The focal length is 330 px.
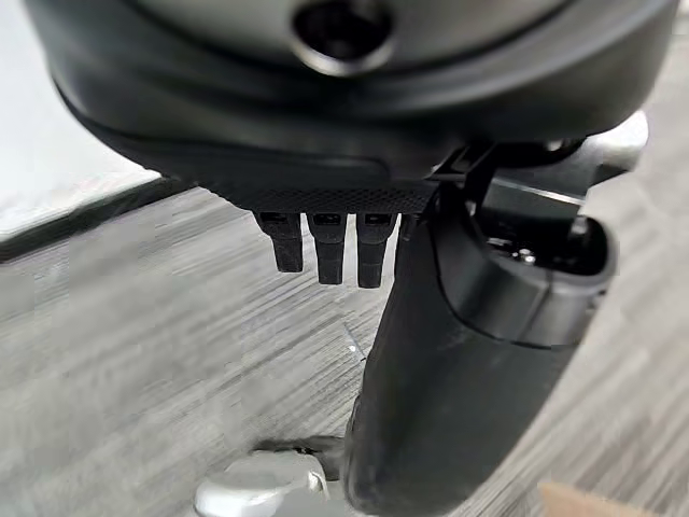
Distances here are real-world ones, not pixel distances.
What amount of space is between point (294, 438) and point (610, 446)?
59.8 cm

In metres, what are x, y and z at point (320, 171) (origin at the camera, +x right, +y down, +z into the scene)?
(-0.007, -0.018, 0.060)

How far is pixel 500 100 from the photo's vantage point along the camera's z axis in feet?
0.15

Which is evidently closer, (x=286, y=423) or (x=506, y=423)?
(x=506, y=423)

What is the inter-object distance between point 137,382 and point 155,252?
0.19 meters

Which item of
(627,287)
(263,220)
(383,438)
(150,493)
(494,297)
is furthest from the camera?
(627,287)

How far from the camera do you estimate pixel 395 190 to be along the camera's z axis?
0.08 meters

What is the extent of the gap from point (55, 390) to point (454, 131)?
1.940 ft

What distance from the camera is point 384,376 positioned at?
0.259 ft

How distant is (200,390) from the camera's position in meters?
0.47

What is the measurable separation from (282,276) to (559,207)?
49.8cm

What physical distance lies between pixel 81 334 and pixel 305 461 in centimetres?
35.3

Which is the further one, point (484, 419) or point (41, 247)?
point (41, 247)

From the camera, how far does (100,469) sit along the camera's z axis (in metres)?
0.43

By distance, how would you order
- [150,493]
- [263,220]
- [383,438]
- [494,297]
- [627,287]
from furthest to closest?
[627,287], [150,493], [263,220], [383,438], [494,297]

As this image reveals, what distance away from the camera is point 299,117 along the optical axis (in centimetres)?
5.0

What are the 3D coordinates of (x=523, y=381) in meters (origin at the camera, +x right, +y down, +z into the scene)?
(0.031, 0.021, 0.063)

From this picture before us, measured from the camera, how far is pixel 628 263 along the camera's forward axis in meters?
0.74

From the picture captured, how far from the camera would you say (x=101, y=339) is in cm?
45.4

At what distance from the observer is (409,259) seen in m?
0.07

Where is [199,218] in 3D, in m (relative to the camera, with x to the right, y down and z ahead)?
(-0.252, -0.083, 0.515)

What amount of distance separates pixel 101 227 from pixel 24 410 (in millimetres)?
259

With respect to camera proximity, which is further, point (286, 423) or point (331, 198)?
point (286, 423)
